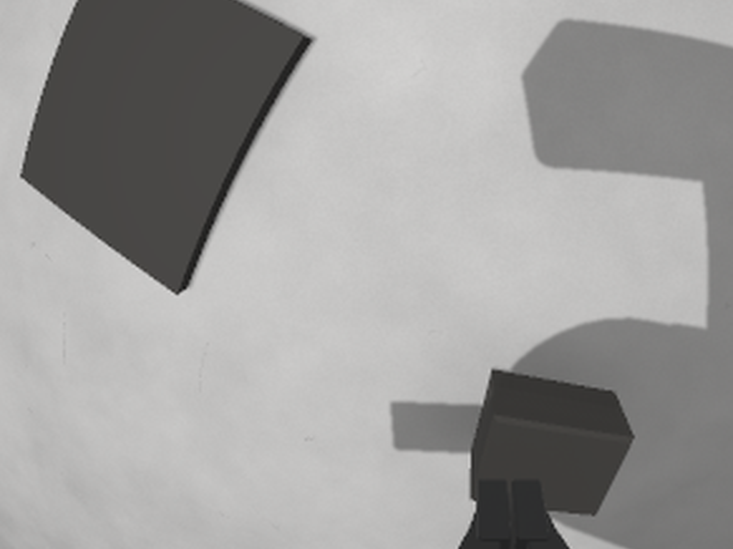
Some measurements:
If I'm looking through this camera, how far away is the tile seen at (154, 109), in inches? roughly 4.8 in
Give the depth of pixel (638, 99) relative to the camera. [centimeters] roughly 9.9 cm
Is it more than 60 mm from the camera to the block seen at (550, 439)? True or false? true
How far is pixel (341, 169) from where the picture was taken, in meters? roughly 0.122 m
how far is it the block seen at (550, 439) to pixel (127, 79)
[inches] roughly 6.0 in
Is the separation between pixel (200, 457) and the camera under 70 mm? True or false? false
